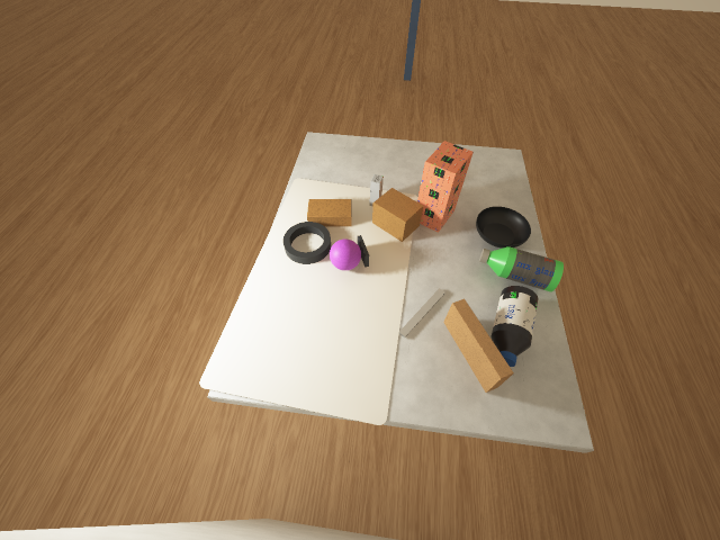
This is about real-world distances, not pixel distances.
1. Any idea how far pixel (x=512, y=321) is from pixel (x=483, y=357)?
~9.3cm
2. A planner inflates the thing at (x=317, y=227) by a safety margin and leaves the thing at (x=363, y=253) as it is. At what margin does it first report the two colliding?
~6.0cm
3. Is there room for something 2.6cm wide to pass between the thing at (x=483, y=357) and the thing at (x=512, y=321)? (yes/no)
no
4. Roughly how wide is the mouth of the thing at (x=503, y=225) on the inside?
~11.7cm
